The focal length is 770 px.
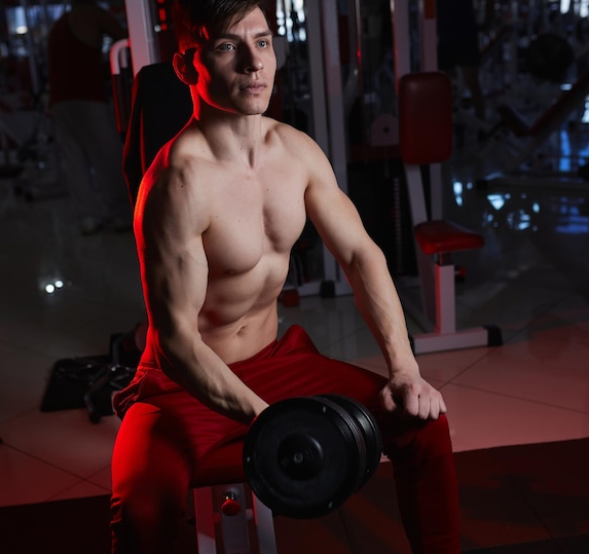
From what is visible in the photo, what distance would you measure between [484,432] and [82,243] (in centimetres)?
339

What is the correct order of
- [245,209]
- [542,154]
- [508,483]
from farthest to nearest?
[542,154]
[508,483]
[245,209]

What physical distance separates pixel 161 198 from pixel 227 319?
0.27 meters

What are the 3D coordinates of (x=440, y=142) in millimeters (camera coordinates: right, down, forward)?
(560, -516, 2953)

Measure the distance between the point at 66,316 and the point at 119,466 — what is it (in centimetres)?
246

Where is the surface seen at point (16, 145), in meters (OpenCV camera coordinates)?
(-2.85, -1.35, 7.94)

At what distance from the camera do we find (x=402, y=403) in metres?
1.28

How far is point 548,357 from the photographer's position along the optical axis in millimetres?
2722

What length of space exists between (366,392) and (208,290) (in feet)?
1.09

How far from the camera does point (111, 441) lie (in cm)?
233

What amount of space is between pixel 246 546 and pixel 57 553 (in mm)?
545

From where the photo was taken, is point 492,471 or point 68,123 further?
point 68,123

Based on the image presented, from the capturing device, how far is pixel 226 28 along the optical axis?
1.19m

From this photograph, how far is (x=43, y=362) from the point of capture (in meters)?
3.00

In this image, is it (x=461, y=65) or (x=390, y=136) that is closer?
(x=390, y=136)

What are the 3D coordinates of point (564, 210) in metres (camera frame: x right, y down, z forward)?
(1.70, -0.42, 4.83)

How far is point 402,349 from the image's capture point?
135cm

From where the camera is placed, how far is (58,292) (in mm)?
3929

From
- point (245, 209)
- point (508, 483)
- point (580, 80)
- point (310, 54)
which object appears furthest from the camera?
point (580, 80)

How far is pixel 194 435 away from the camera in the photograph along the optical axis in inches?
50.8

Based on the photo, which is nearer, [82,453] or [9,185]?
[82,453]

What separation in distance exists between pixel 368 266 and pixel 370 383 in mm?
211

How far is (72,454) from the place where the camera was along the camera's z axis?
226cm
